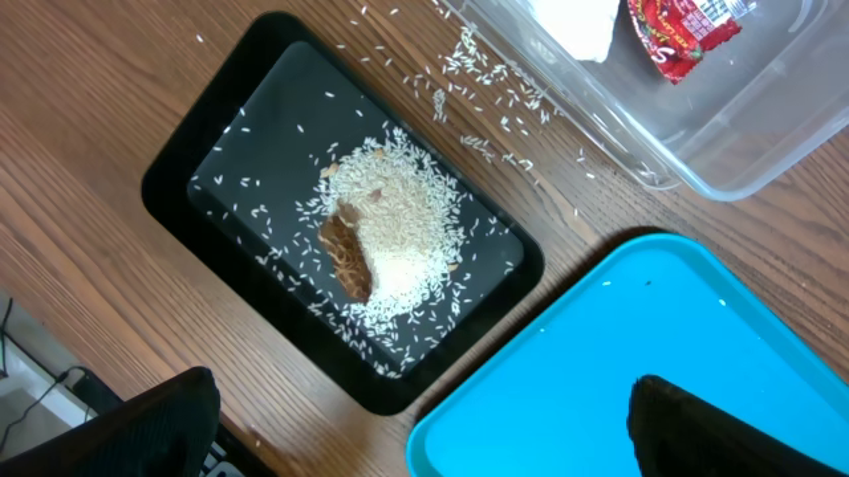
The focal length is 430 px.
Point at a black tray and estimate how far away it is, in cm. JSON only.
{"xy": [195, 184], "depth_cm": 35.7}
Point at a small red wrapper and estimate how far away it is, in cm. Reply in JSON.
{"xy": [685, 27], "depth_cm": 27.8}
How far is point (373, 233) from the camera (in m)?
0.345
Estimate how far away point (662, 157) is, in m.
0.228
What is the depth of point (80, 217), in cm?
37.7
